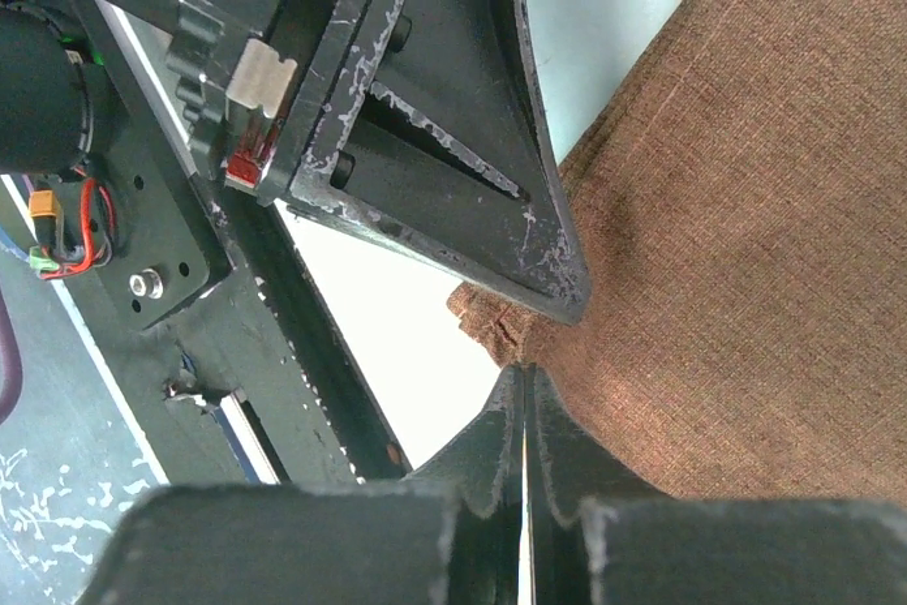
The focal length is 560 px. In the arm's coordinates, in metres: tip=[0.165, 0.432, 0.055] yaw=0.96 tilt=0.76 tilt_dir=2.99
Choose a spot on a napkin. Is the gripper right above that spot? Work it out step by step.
Napkin: pixel (860, 261)
Where the gripper would land: (571, 341)
Gap right in the picture ≈ 0.079 m
Gap up in the picture ≈ 0.031 m
Picture right, in the arm's axes = (cos(yaw), sin(yaw)) = (cos(0.96), sin(0.96)) = (0.574, 0.819)
Picture up, in the arm's axes = (-sin(yaw), cos(yaw)) = (-0.819, 0.574)
Move = gap right * picture right + gap up * picture up = 0.079 * (0.574, 0.819) + 0.031 * (-0.819, 0.574) = (0.020, 0.082) m
New position = tip + move = (0.165, 0.432) + (0.020, 0.082) = (0.185, 0.514) m
Distance to move = sqrt(0.020^2 + 0.082^2) = 0.084 m
Lined up (within 0.02 m)? 0.084 >= 0.02, so no
